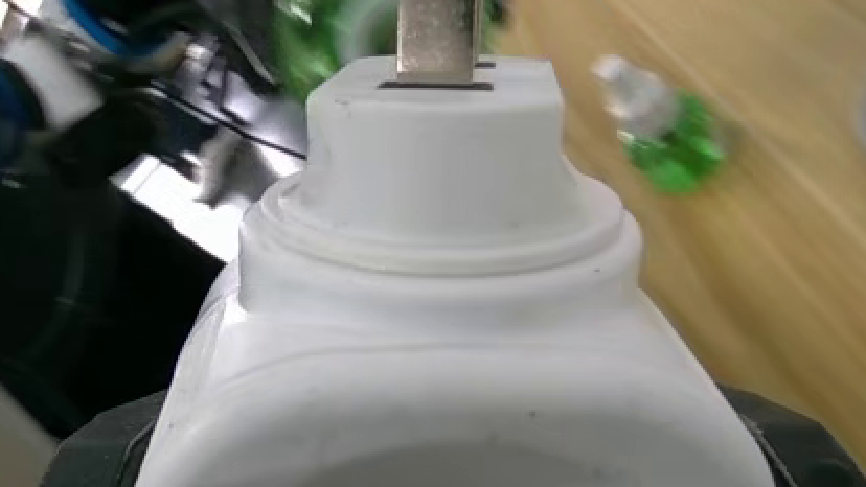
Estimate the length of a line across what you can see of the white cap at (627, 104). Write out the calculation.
Real size ≈ 2.7 cm
Edges: (617, 124), (646, 70)
Size in pixels = √((646 - 617)² + (124 - 70)²) = 61 px
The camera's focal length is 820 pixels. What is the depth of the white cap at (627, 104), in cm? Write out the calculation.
Depth = focal length · real size / size in pixels = 820 · 2.7 / 61 = 36.3 cm
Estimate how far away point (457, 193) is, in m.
0.065
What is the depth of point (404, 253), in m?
0.066
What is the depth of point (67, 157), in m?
0.394
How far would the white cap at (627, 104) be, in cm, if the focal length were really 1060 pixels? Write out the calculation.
Depth = focal length · real size / size in pixels = 1060 · 2.7 / 61 = 46.9 cm
